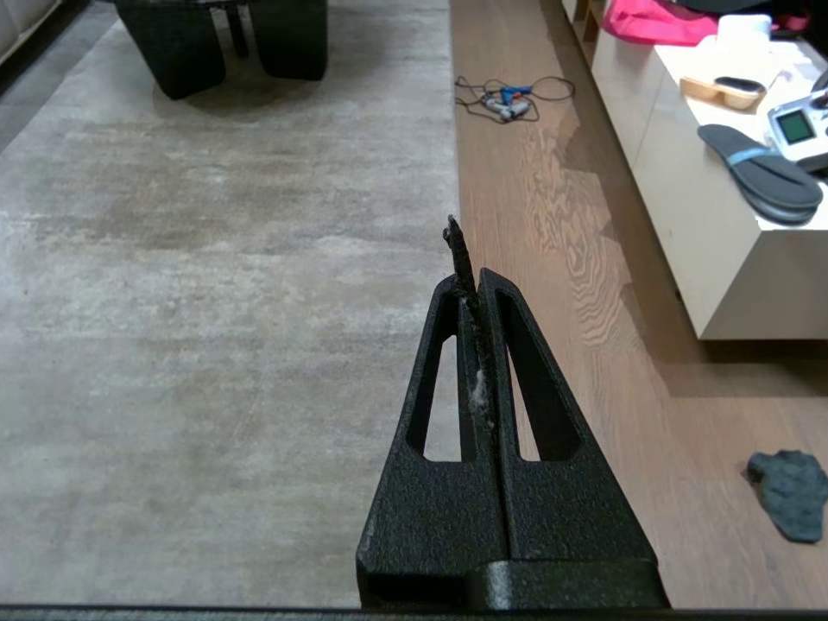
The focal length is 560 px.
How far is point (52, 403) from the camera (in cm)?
115.4
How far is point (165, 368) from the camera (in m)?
1.21
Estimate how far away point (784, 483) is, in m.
1.01
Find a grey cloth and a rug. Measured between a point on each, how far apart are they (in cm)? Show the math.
Grey cloth: pixel (789, 477), depth ~ 101.1 cm
Rug: pixel (152, 311), depth ~ 131.5 cm
Difference across the image ~ 134.0 cm
Depth difference = 131.5 - 101.1 = 30.4 cm
Straight-line distance = sqrt(difference across the image**2 + depth difference**2) = sqrt(134.0**2 + 30.4**2) = 137.4 cm
